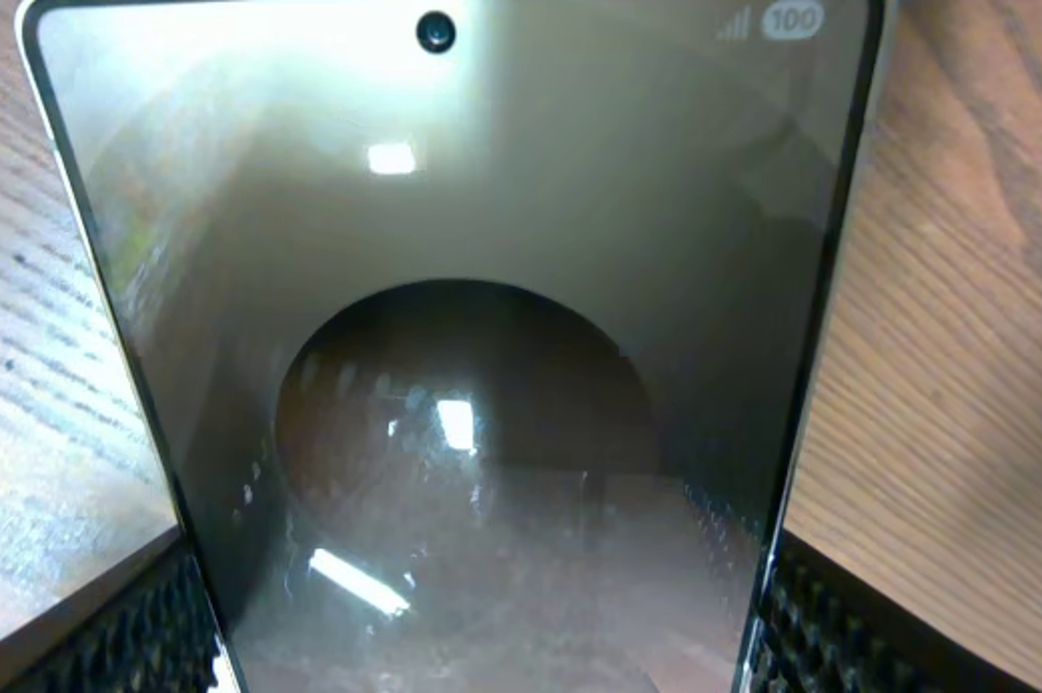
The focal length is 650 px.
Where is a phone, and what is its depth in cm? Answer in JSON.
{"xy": [461, 193], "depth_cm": 6.6}
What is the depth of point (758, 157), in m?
0.065
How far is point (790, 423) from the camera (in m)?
0.077
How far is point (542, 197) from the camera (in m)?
0.066
